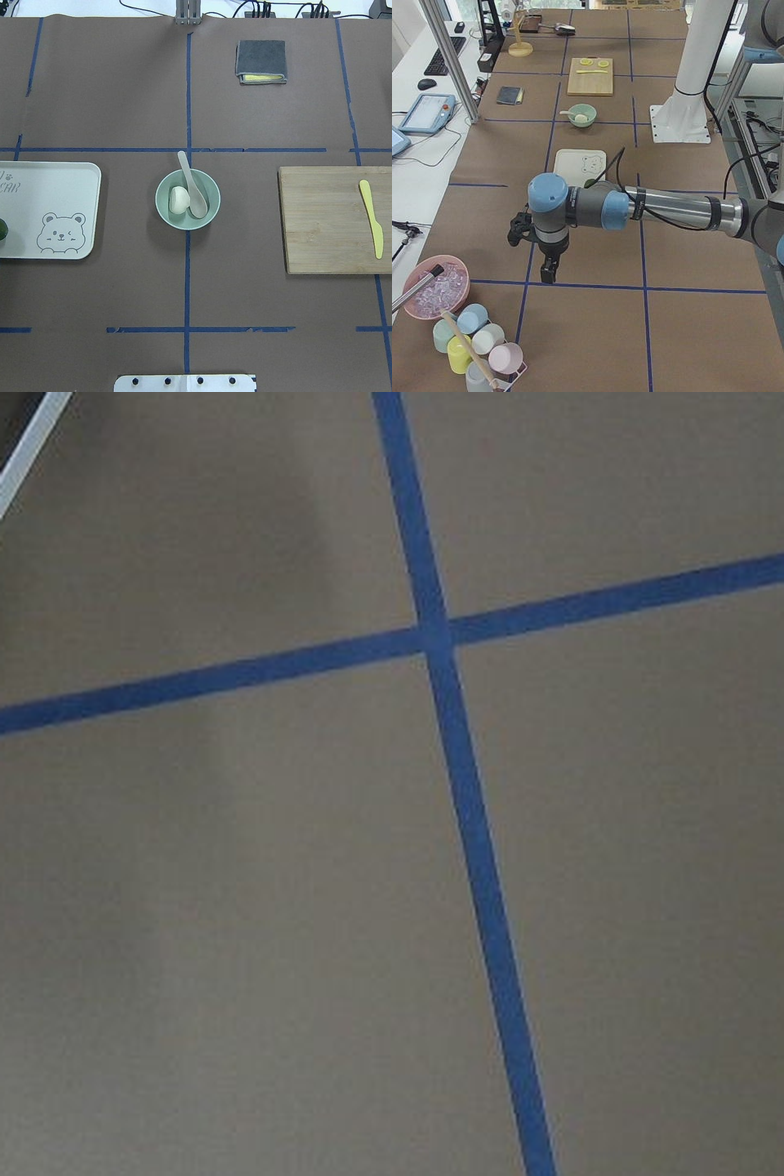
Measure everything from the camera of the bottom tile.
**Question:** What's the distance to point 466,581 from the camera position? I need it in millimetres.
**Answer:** Somewhere near 380 millimetres.

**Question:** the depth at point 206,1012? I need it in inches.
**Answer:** Roughly 15.4 inches from the viewpoint.

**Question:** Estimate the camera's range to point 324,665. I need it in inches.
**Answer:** The depth is 15.1 inches.

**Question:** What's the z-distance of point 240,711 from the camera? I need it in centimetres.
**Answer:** Roughly 38.7 centimetres from the viewpoint.

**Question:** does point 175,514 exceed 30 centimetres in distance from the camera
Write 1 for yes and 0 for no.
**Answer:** 1

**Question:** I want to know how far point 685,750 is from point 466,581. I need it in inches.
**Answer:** Straight line: 3.6 inches.

